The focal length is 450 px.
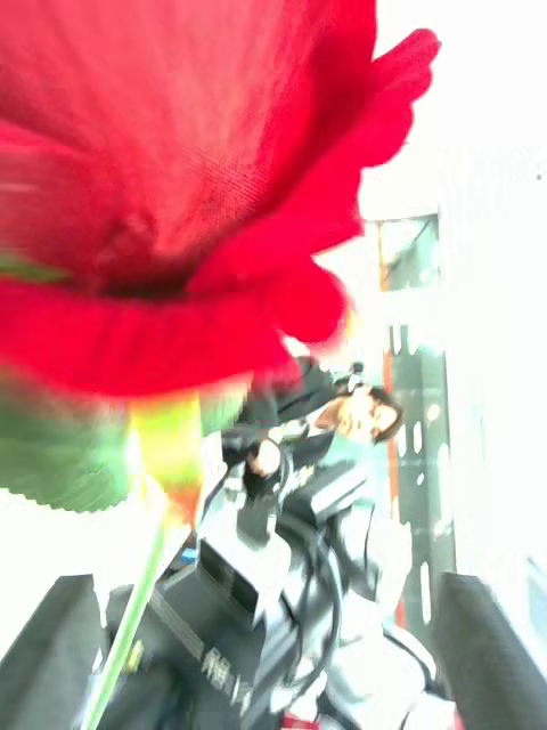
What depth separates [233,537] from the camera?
22.8 cm

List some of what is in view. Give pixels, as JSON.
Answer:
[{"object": "petals", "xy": [184, 171]}]
